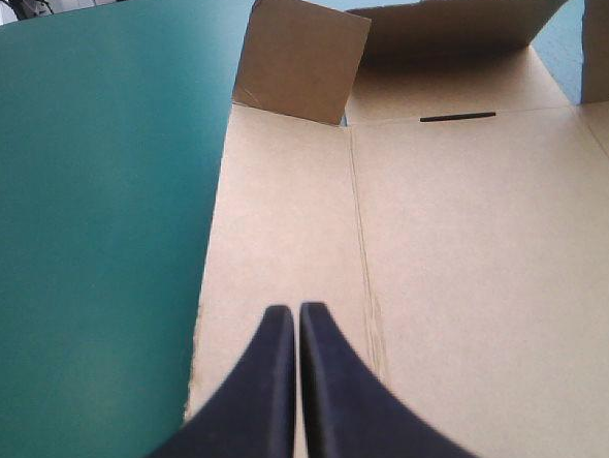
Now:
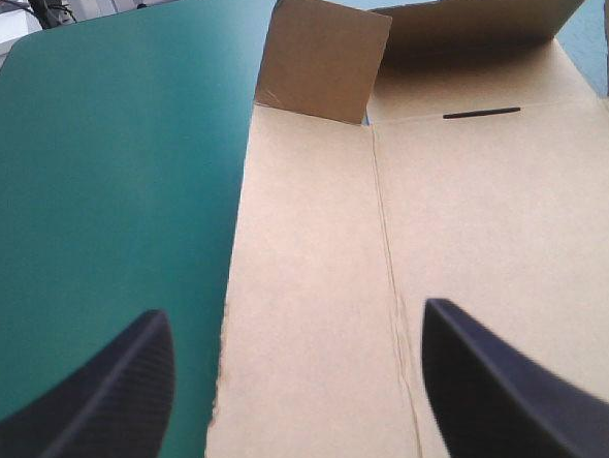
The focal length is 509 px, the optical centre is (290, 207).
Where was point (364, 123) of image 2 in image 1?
[343, 124]
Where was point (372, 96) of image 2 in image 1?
[350, 98]
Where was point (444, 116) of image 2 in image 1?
[421, 119]
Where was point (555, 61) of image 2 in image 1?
[531, 68]
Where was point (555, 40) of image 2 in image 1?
[531, 47]
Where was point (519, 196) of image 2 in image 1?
[493, 200]
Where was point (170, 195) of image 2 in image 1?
[145, 193]
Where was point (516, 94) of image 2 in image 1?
[492, 99]
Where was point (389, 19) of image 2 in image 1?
[368, 21]
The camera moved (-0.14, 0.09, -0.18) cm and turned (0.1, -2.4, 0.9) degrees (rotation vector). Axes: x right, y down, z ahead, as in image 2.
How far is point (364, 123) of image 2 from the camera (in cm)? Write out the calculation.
Same point in image 1: (343, 124)
Lens distortion: small
Corrected for the turn = (343, 124) rotated by (-0.1, 2.4, -0.9) degrees = (363, 123)
Shift in x = 363 − 364 = -1 px, too small to triangulate
Depth ≈ 43.8 cm
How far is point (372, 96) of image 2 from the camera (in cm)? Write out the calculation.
Same point in image 1: (350, 98)
Lens distortion: small
Corrected for the turn = (350, 98) rotated by (-0.1, 2.4, -0.9) degrees = (370, 97)
Shift in x = 370 − 372 = -2 px, too small to triangulate
Depth ≈ 45.9 cm
